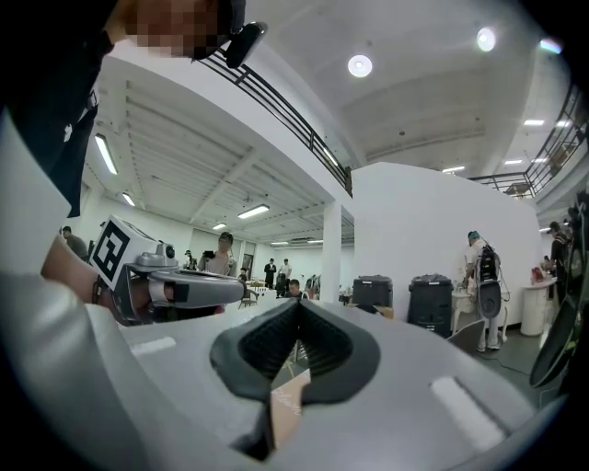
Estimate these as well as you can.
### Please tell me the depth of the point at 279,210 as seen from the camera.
around 367.5 cm

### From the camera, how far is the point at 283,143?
around 148.3 cm

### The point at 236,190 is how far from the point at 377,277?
around 315.9 cm

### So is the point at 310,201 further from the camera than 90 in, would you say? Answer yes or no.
yes

